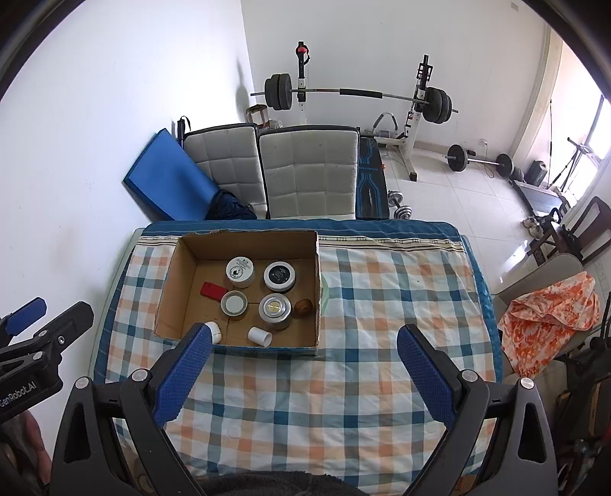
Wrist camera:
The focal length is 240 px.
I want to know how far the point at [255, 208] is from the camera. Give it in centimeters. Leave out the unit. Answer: 113.6
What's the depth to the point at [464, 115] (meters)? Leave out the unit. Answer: 1.618
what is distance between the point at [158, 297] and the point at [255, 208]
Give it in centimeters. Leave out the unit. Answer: 70.6
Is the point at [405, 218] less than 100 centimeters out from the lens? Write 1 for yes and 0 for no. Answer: 0
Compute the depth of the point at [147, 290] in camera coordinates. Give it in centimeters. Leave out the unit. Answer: 55.7
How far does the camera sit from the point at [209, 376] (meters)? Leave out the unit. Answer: 0.439
